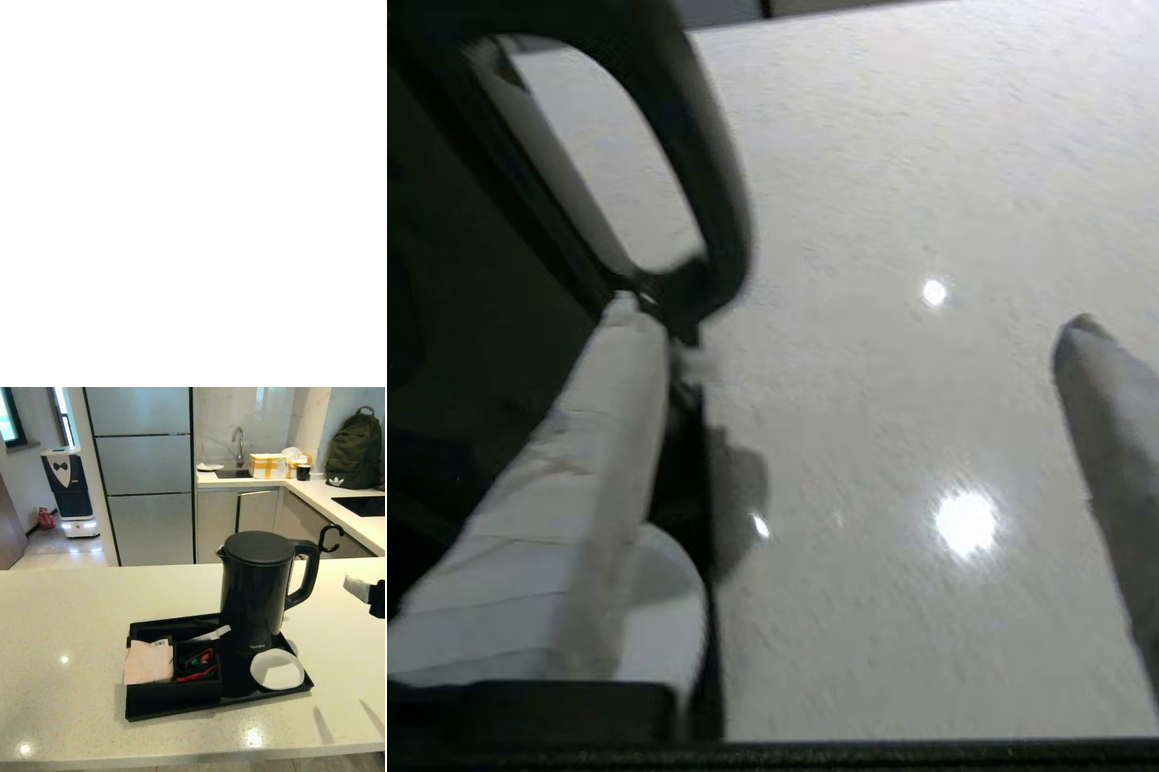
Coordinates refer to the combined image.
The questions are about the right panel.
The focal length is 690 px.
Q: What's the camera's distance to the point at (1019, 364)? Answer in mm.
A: 324 mm
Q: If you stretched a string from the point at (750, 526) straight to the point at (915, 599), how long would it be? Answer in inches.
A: 3.1 in
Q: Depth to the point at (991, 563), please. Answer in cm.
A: 28.2 cm
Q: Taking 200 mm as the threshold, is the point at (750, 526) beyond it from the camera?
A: Yes
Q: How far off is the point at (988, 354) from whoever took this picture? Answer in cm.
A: 33.0 cm
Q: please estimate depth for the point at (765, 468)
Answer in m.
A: 0.320 m
